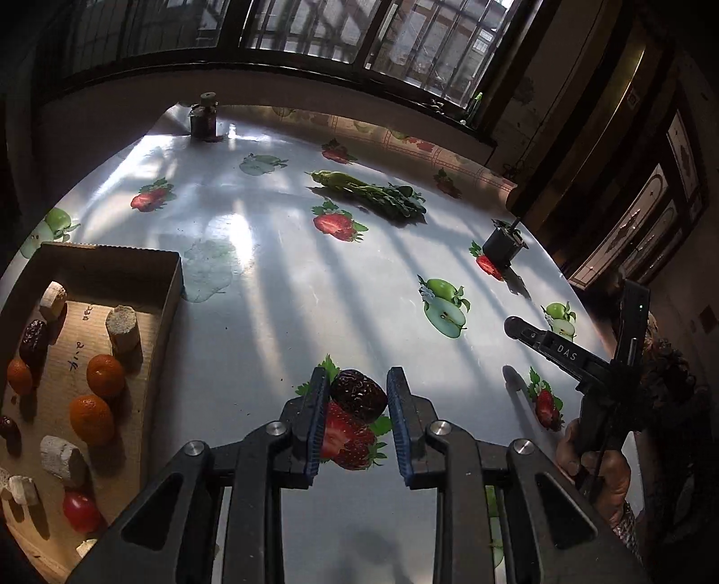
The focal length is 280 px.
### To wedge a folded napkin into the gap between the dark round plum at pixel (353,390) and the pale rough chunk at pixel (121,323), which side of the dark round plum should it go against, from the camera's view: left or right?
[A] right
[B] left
[B]

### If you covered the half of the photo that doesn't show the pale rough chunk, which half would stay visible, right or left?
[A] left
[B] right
[A]

